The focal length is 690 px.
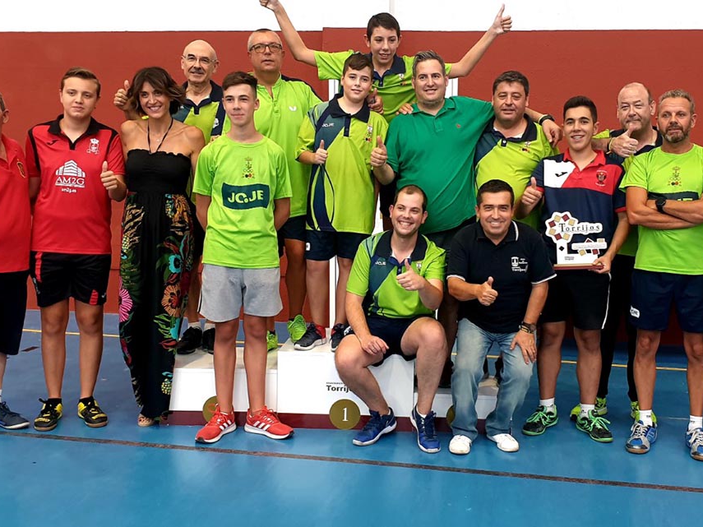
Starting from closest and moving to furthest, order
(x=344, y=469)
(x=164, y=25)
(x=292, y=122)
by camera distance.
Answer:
(x=344, y=469) < (x=292, y=122) < (x=164, y=25)

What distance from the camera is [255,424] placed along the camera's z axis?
11.8ft

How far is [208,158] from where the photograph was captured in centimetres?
344

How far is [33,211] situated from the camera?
3.65 metres

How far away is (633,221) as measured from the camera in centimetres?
332

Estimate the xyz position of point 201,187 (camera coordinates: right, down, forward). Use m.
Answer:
(-0.75, -0.38, 3.48)

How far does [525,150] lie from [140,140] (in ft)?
6.65

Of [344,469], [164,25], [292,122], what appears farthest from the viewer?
[164,25]

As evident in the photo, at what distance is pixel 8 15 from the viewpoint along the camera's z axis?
6.61 metres

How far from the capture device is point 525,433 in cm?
362

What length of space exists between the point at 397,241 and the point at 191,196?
1.17 meters

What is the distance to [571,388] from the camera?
452cm

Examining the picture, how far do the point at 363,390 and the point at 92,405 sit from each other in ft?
4.94

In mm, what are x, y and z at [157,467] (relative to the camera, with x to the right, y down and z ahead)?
(-896, 942, 3200)

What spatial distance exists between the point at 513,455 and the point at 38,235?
265 cm

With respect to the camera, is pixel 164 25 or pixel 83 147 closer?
pixel 83 147

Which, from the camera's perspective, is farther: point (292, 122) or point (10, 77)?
point (10, 77)

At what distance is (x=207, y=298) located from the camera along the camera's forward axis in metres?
3.49

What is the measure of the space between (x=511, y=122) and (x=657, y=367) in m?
2.55

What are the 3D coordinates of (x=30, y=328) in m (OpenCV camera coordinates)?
(-2.79, 0.56, 6.04)

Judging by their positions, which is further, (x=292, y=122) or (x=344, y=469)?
(x=292, y=122)

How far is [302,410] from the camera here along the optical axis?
373 cm

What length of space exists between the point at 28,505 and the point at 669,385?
387 cm
